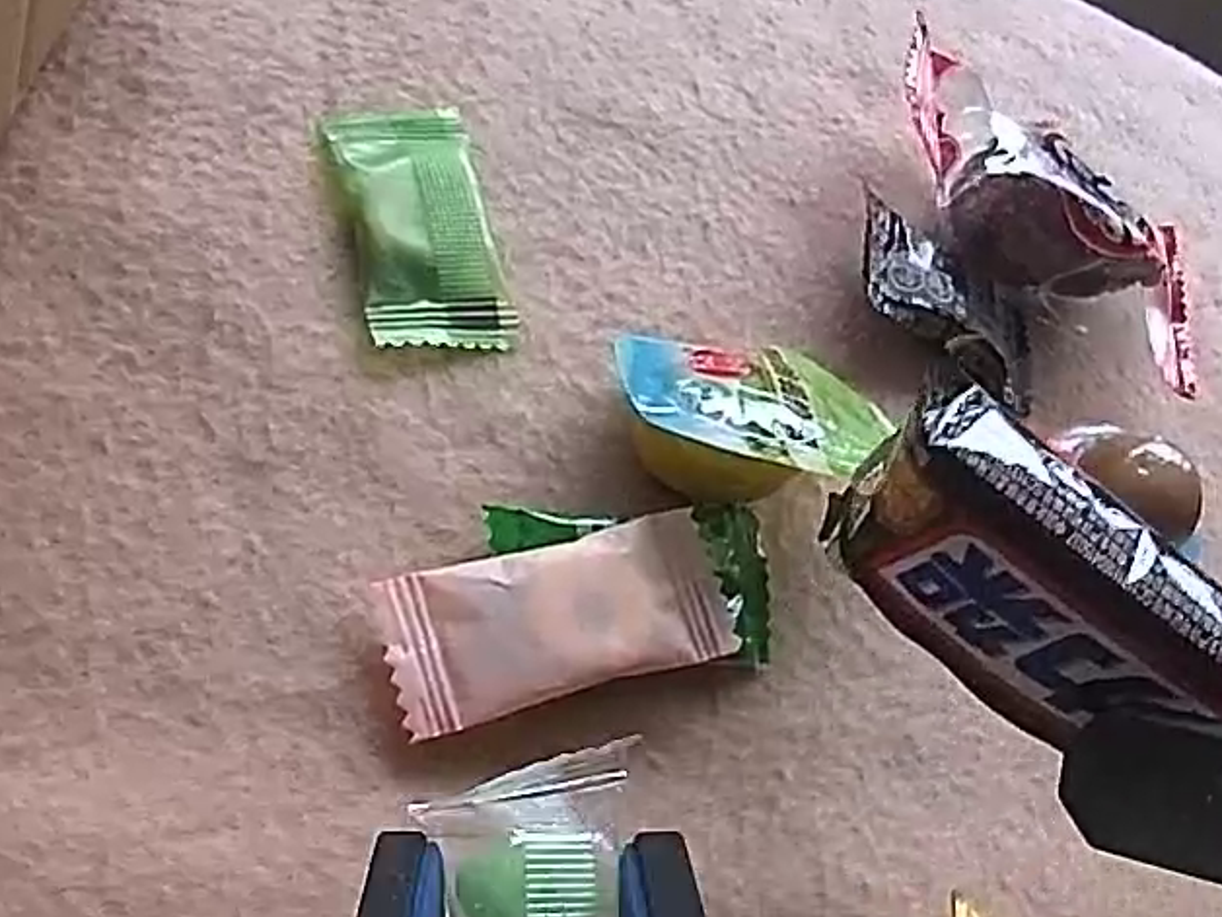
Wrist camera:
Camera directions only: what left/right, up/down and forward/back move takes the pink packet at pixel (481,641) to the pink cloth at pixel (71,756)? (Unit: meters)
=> 0.050 metres to the left / 0.013 metres down / 0.020 metres back
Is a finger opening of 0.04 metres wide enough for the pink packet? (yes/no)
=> yes
